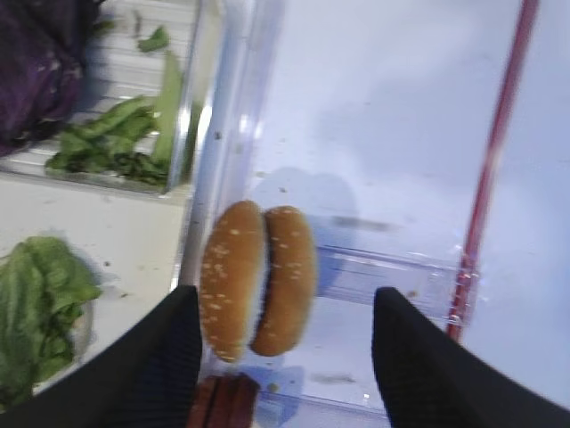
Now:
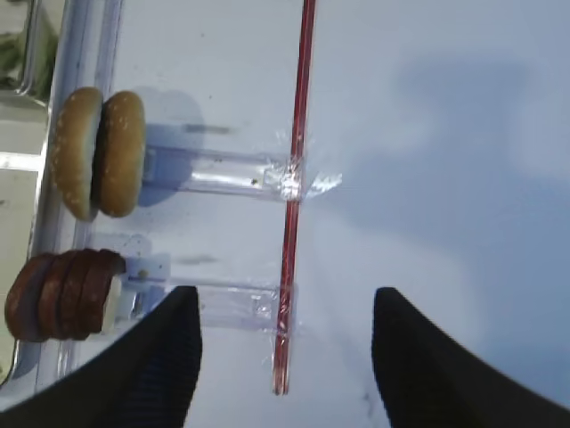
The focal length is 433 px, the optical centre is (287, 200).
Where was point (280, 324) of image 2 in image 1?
out of view
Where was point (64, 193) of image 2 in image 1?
[216, 349]
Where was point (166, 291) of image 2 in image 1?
[299, 408]
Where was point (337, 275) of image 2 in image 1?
hidden
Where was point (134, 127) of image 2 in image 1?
[306, 278]
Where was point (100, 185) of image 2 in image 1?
[257, 336]
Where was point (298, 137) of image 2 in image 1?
[475, 246]
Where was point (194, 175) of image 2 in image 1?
[342, 279]
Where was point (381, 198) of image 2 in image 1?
out of view
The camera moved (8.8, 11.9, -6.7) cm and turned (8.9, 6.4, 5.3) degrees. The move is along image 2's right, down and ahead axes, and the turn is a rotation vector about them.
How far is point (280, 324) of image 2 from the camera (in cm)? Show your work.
Same point in image 1: out of view, so can't triangulate
Depth ≈ 34.7 cm
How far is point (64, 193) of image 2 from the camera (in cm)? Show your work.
Same point in image 1: (216, 349)
Lens distortion: small
With the camera's turn undone = (216, 349) rotated by (-8.9, -6.4, -5.3) degrees = (177, 443)
Shift in y = 443 − 193 = 250 px
Pixels from centre = 443 − 200 = 243 px
Depth = (focal length × move down − pixels from centre × move ahead) ÷ shift = (433 × 11.9 − 243 × (-6.7)) ÷ 250 = (5152.7 − (-1628.1)) ÷ 250 = 6780.8 ÷ 250 = 27.1 cm
